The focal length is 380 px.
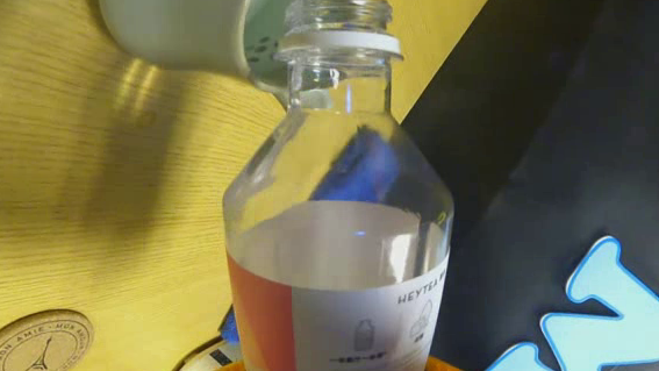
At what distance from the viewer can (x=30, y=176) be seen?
0.409 ft

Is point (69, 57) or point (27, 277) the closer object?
point (69, 57)

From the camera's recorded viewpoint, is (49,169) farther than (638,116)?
No

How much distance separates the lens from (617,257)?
0.401 meters

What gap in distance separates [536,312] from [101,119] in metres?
0.542

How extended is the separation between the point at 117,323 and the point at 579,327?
564 millimetres

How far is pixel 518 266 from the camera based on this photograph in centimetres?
44.9

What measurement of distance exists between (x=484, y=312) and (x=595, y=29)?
1.713 feet

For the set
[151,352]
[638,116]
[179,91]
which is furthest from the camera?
[638,116]

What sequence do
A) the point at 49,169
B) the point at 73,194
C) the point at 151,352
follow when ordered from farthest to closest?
the point at 151,352
the point at 73,194
the point at 49,169

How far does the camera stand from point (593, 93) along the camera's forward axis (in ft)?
1.396

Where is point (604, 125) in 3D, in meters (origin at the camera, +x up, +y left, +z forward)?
(0.104, -0.393, 0.419)

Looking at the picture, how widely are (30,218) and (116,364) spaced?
0.213m

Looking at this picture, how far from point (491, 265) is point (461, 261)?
0.042 m

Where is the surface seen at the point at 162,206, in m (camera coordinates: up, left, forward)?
(-0.014, 0.105, 0.217)

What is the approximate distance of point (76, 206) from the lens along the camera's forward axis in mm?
157

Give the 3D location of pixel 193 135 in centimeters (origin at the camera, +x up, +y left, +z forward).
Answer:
(3.4, 8.0, 20.7)

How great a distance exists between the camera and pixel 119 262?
20.7 cm

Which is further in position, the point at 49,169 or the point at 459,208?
the point at 459,208

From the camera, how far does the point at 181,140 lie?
0.201 metres

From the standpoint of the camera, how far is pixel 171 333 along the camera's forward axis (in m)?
0.316

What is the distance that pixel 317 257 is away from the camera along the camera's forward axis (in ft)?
0.243
